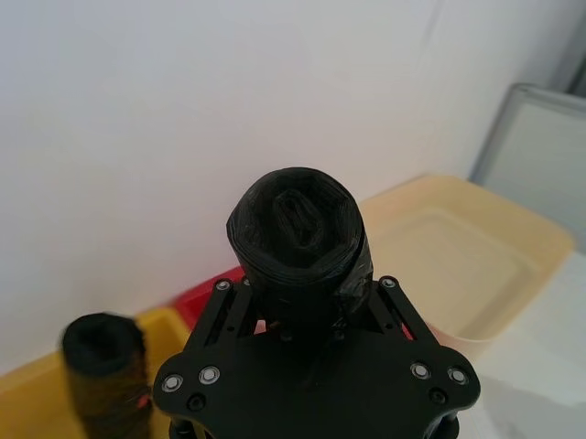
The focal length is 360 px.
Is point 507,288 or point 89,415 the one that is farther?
point 507,288

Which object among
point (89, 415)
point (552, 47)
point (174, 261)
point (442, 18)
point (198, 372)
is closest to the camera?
point (198, 372)

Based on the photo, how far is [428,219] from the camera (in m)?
0.719

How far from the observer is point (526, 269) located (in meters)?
0.618

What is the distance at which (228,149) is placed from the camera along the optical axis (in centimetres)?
32.2

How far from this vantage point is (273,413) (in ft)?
0.304

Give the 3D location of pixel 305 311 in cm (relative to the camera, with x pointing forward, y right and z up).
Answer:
(11.5, 0.4, -2.9)

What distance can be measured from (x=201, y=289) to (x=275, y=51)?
0.245 metres

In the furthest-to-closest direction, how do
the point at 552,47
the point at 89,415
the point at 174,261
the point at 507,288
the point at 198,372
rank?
1. the point at 552,47
2. the point at 507,288
3. the point at 174,261
4. the point at 89,415
5. the point at 198,372

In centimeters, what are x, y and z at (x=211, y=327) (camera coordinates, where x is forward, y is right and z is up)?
(13.2, -3.0, -3.9)

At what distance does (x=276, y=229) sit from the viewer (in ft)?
0.375

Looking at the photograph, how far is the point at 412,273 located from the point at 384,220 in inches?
4.05

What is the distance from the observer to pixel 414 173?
0.674m

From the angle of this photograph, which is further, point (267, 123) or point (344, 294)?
point (267, 123)

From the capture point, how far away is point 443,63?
0.545m

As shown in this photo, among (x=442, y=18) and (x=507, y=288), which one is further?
(x=507, y=288)

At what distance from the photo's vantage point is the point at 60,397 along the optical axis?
0.297 metres

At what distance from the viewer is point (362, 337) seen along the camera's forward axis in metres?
0.116

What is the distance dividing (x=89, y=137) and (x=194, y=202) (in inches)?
4.21

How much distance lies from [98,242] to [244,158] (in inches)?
5.72

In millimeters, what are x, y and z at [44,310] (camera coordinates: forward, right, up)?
(261, -182, -66)

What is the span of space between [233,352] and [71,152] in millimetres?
189

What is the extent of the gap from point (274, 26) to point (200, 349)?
27.6cm
